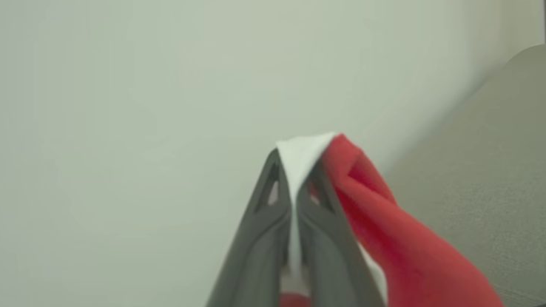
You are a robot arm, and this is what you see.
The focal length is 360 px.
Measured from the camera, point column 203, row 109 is 0.52 metres away.
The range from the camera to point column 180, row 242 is 0.53 metres.
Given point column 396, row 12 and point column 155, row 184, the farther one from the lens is point column 396, row 12.
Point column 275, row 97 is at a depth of 0.59 metres.
